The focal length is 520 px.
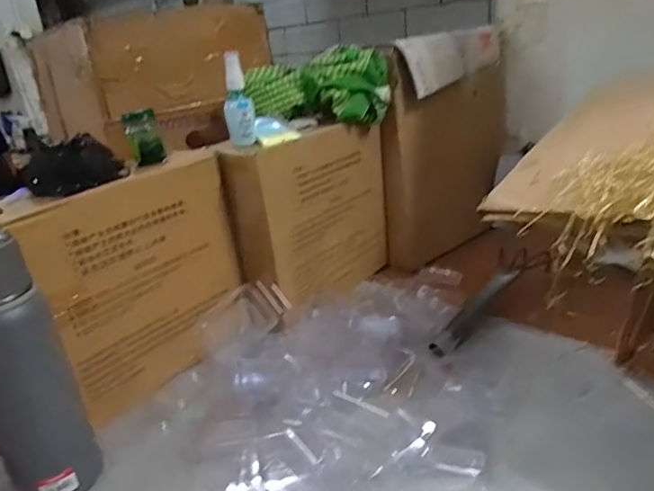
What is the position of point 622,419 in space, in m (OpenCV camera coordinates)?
(0.304, 0.179, 0.542)

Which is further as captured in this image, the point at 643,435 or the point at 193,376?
the point at 193,376

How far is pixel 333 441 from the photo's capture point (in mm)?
536

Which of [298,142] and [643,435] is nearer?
[643,435]

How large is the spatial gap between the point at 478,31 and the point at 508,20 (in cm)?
13.5

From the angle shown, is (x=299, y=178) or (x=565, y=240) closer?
(x=565, y=240)

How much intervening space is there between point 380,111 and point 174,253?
37.5cm

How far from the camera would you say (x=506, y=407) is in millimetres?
582

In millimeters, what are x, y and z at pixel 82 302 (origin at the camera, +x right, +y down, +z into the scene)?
(-279, 65, 589)

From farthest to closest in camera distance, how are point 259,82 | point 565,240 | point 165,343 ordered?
point 259,82, point 165,343, point 565,240

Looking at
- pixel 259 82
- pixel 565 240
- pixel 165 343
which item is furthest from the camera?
pixel 259 82

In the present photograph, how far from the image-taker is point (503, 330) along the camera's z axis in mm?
727

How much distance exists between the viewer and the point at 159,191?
646mm

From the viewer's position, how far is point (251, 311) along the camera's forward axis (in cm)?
76.2

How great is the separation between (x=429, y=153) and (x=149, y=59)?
493 mm

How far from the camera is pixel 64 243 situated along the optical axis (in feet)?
1.815

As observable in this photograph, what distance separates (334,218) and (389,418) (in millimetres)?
351

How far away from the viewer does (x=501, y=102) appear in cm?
104.8

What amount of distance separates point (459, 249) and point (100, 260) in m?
0.662

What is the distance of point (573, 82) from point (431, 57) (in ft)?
1.034

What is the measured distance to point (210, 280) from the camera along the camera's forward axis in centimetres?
73.2

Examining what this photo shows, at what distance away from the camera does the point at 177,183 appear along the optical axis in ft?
2.182

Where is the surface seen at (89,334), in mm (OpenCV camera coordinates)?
(-279, 105, 607)
